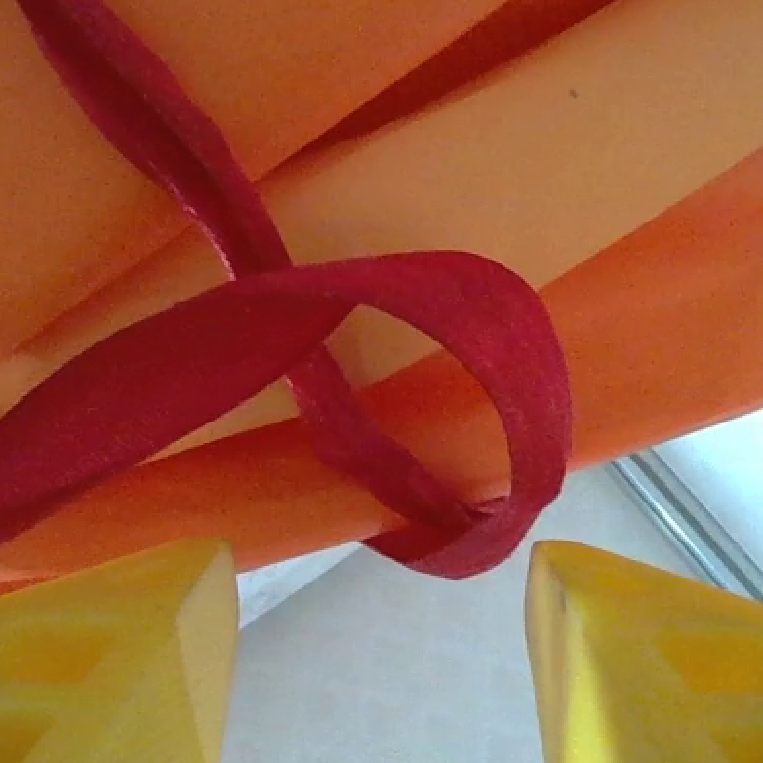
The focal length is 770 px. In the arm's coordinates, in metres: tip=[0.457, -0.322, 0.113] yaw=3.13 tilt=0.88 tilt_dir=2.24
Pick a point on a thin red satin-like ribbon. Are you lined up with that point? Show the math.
Thin red satin-like ribbon: pixel (168, 373)
Going straight down, the gripper lands at: (268, 418)
Gap right in the picture ≈ -0.008 m
Gap up in the picture ≈ 0.021 m
Picture right, in the arm's axes = (cos(yaw), sin(yaw)) = (cos(3.13), sin(3.13)) = (-1.000, 0.012)
Picture up, in the arm's axes = (-sin(yaw), cos(yaw)) = (-0.012, -1.000)
Move = gap right · picture right + gap up · picture up = -0.008 · (-1.000, 0.012) + 0.021 · (-0.012, -1.000) = (0.008, -0.021) m
Target = tip + move = (0.457, -0.322) + (0.008, -0.021) = (0.465, -0.343) m
Length of the move = √(0.008² + (-0.021)²) = 0.022 m
Lined up (within 0.02 m)? 0.022 ≥ 0.02, so no
